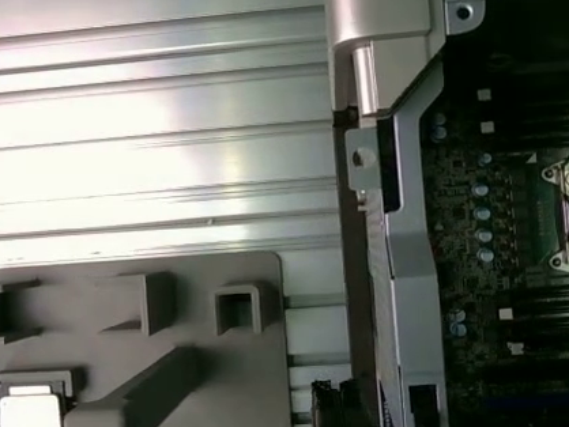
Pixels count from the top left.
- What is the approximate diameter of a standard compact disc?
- A standard compact disc is approximately 12 centimetres in diameter.
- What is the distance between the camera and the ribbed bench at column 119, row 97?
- 15.2 inches.
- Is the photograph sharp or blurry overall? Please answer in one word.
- Blurry
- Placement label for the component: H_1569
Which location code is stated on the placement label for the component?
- H_1569
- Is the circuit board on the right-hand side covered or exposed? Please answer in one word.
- Exposed
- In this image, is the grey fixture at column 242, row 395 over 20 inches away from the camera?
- No.
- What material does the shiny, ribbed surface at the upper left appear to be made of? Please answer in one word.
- Metal
